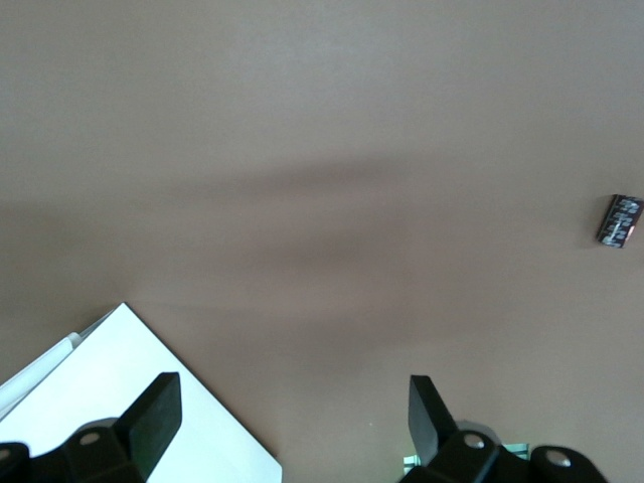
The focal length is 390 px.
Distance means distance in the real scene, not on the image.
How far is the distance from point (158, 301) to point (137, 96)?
10.02 inches

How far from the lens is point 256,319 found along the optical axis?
20.64 inches

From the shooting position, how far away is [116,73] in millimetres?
418

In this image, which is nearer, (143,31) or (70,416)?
(70,416)

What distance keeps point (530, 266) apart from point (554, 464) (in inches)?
18.35

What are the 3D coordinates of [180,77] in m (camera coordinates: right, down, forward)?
(-0.157, -0.180, 0.421)

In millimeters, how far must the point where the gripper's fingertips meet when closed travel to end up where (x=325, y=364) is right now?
405

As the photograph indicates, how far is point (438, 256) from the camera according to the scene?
0.499 meters

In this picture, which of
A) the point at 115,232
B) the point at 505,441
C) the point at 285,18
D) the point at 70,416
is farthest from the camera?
the point at 505,441

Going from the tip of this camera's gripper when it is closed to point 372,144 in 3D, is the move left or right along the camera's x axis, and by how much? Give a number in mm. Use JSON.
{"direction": "right", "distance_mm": 67}

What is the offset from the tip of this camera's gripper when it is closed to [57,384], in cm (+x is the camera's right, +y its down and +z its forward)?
(-24.2, 7.5, 20.2)

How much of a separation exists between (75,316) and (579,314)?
68.5 cm

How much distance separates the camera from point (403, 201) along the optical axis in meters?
0.473

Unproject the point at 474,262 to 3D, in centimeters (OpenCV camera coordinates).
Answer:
(19.4, 2.5, 50.3)

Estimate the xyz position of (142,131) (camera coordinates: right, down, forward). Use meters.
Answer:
(-0.207, -0.127, 0.439)

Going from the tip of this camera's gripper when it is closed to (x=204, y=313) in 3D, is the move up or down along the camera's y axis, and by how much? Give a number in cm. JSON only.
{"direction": "down", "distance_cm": 3.4}

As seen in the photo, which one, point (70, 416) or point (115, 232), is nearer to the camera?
point (70, 416)

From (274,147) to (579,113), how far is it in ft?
1.154

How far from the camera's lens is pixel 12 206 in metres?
0.466

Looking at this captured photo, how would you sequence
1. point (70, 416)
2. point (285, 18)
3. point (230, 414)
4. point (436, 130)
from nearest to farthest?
1. point (70, 416)
2. point (285, 18)
3. point (436, 130)
4. point (230, 414)

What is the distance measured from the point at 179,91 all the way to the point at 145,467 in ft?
1.310

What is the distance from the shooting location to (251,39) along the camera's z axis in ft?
1.344

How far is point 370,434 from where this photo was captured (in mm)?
599

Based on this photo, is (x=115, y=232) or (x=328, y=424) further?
(x=328, y=424)

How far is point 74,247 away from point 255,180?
24.5 cm

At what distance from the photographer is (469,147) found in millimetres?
453

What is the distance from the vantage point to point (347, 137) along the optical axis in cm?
44.6
